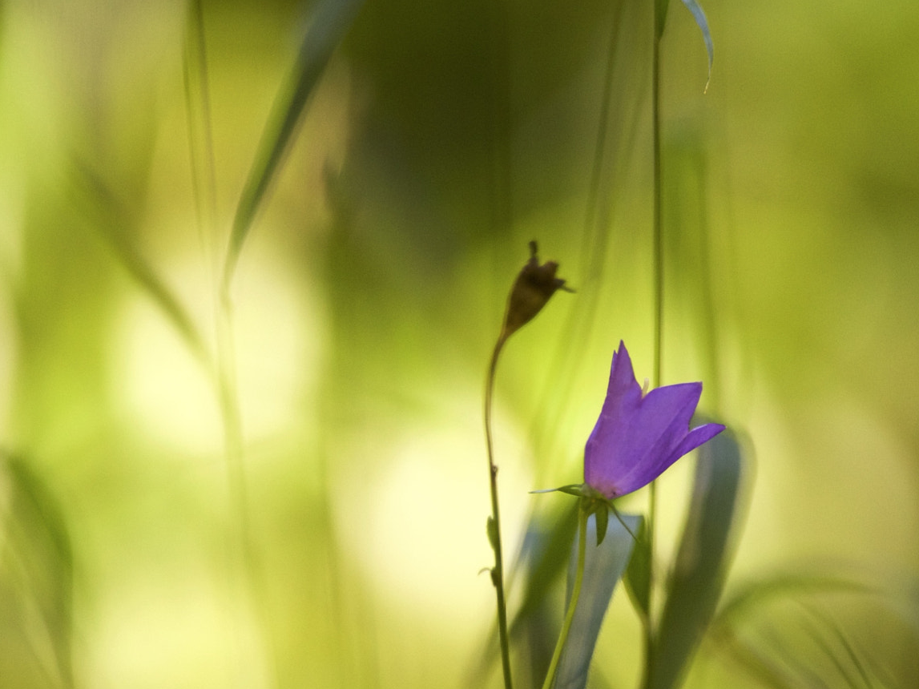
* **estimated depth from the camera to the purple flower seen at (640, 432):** 21.4 centimetres
